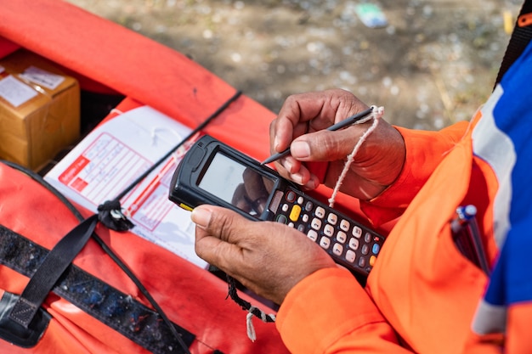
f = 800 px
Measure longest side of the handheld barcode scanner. 0.197 m
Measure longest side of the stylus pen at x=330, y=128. 0.112 m
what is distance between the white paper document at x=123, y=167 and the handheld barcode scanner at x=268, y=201 0.203 m
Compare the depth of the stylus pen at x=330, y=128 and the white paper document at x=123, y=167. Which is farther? the white paper document
